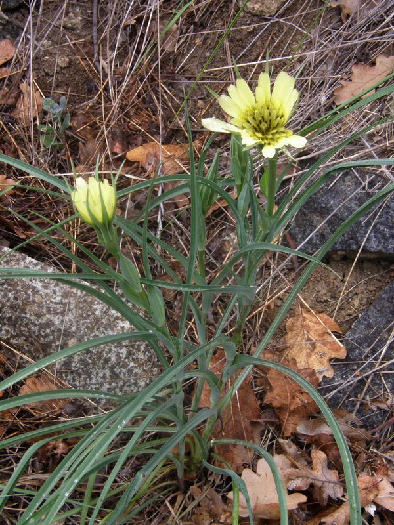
Estimate, in the real 3D scene, the distance from the flower stem at (272,184) to point (131,62). (in centimetres) Return JSON.
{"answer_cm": 29.3}
Depth reading at the flower stem at (272,184)? (in centimetres) Return JSON.
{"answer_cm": 36.9}
60 cm: is the yellow ray petal at (282,88) farther than that from the camera? Return JSON.
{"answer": false}
Check the photo: how much farther is the dry brown leaf at (234,417) than the yellow flower at (261,114)? (in centimetres) Return JSON.
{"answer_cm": 10.9}
How far into the scene is point (131,62), counting from the camera? (in centimetres) Return JSON.
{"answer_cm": 61.2}
Are the camera and point (367,390) separated by more than 100 cm? Return JSON.
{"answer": false}
I want to know how far point (24,75) is from the camera. (in centimetres) Return JSON.
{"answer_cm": 62.0}
